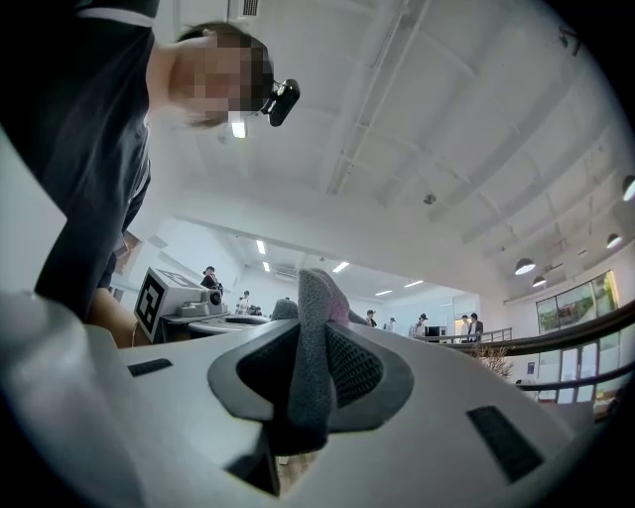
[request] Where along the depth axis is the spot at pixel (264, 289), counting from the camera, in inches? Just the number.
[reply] 223.5
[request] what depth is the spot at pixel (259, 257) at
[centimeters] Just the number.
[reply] 577.0
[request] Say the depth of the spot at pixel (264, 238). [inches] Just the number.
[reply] 93.7
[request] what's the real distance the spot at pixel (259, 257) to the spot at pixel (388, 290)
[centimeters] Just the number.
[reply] 531.2
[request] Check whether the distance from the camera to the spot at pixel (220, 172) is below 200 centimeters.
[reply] No
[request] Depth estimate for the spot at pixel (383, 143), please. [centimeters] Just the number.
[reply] 195.9
